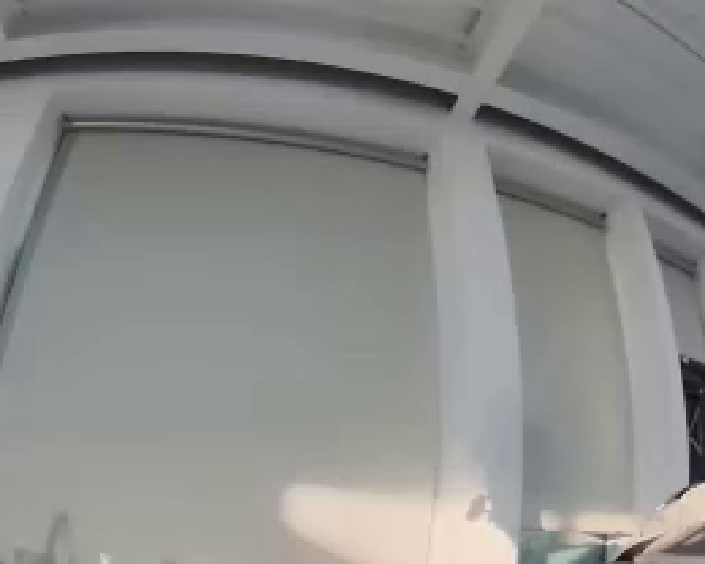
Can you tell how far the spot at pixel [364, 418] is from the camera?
About 1.30 meters
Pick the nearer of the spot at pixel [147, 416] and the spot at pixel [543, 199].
The spot at pixel [147, 416]
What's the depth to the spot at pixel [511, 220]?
About 2.02 meters
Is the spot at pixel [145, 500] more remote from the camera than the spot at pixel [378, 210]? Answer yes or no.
No
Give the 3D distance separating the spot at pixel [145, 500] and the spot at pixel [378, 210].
About 1.40 meters
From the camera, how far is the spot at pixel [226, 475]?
About 1.05 meters
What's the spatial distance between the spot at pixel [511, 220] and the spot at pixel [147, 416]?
About 1.76 meters
